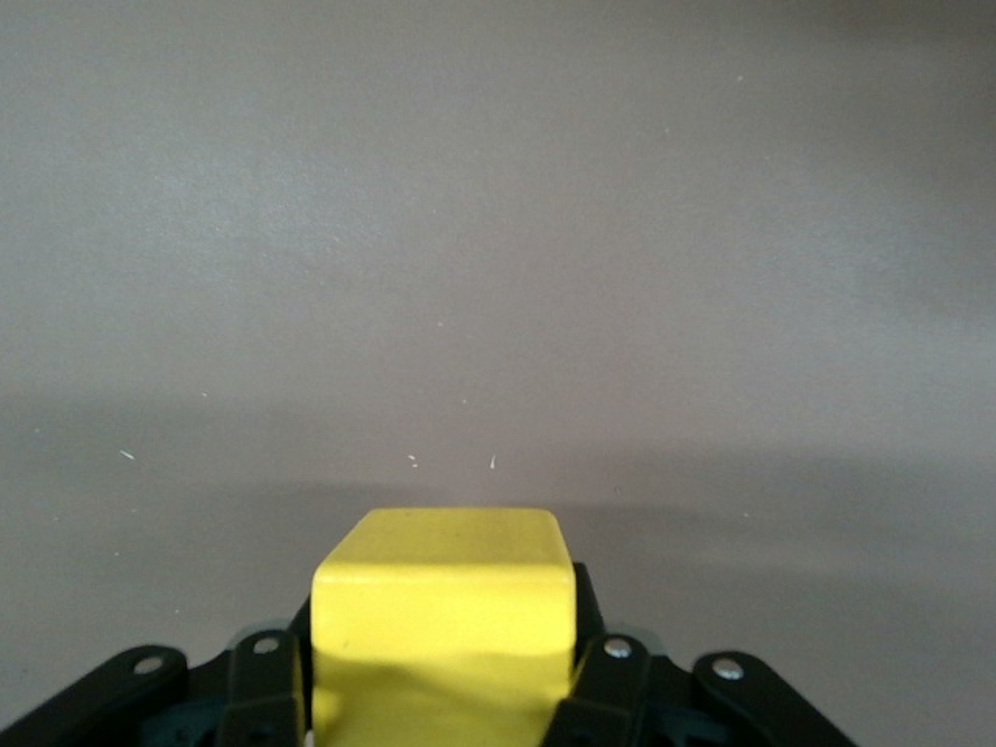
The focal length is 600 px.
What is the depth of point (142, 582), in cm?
25.4
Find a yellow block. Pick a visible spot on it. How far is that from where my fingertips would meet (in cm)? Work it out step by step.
Where the fingertips would meet: at (462, 595), depth ≈ 16.4 cm
Yellow block: at (444, 606), depth ≈ 10.9 cm
Forward = object depth − fingertip depth = 10.9 − 16.4 = -5.5 cm
Right of the fingertips ≈ 0.0 cm
Down from the fingertips ≈ -1.8 cm
Total distance = √(forward² + right² + down²) = √((-5.5)² + 0.0² + (-1.8)²) = 5.8 cm
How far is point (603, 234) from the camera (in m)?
0.234
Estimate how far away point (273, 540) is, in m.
0.250
